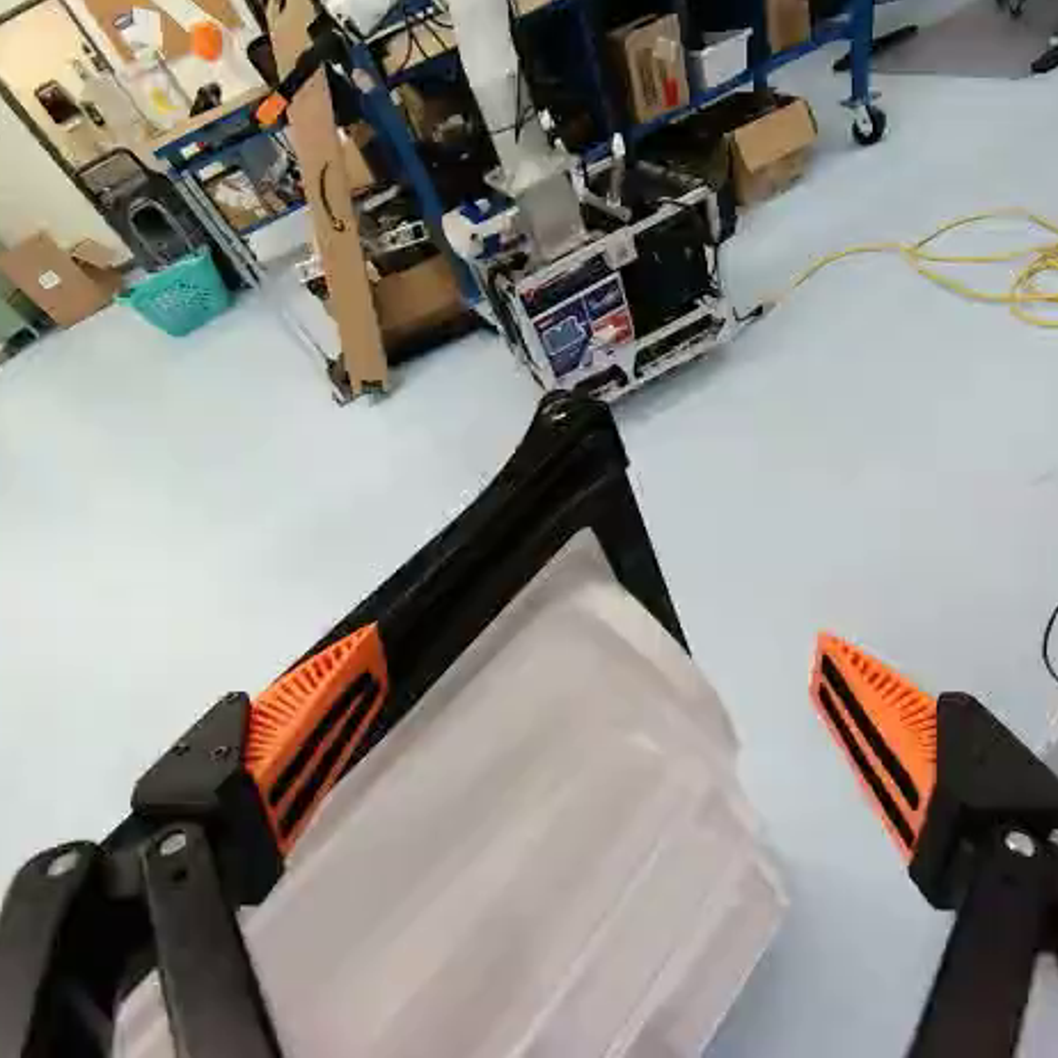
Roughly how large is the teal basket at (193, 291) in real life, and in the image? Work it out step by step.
Real size ≈ 47.6 cm
Opposite edges: (145, 316), (221, 278)
Size in the image = √((221 - 145)² + (316 - 278)²) = 85 px
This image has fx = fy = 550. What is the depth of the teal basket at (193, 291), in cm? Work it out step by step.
Depth = focal length · real size / size in the image = 550 · 47.6 / 85 = 308.0 cm
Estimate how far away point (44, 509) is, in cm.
233.6
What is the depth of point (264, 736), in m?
0.129
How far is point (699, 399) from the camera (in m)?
1.502
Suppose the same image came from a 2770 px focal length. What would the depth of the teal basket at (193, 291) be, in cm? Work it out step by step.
Depth = focal length · real size / size in the image = 2770 · 47.6 / 85 = 1551.2 cm
